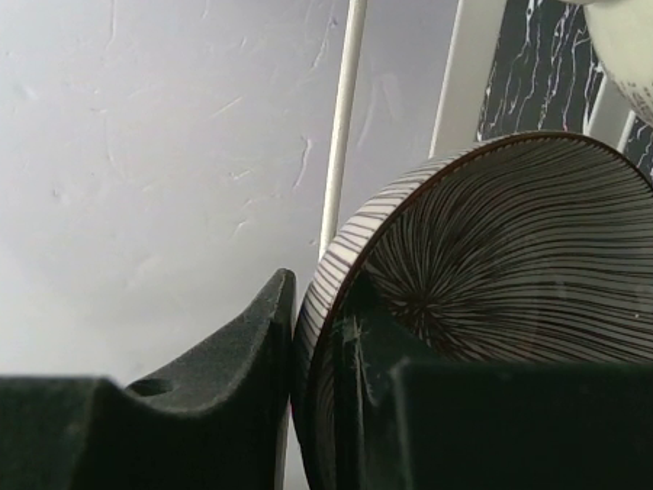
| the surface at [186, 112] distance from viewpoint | 56.0 centimetres |
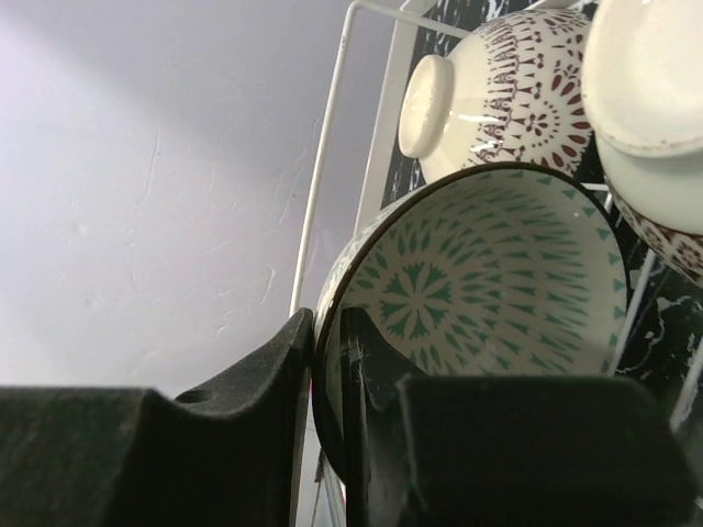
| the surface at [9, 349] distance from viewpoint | 62.8 centimetres |
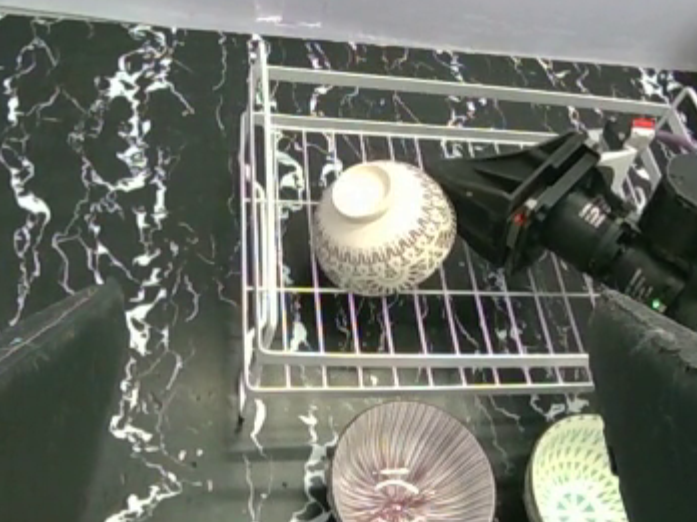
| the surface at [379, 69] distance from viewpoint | 82.7 centimetres |
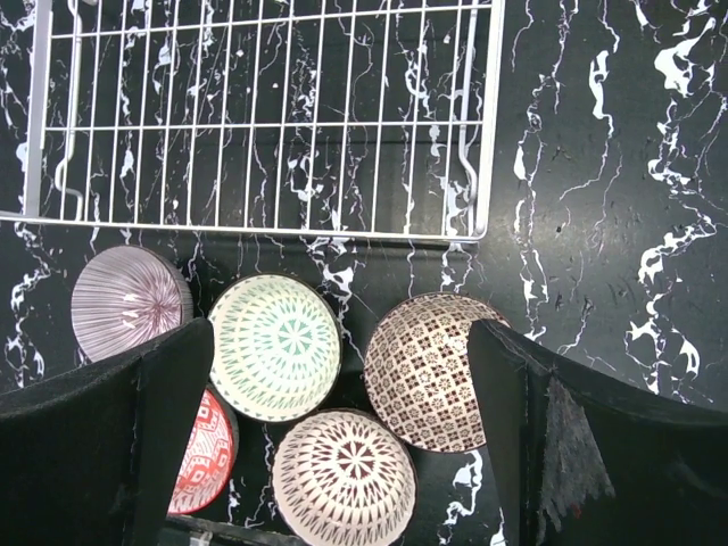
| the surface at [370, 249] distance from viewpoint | 38.7 centimetres |
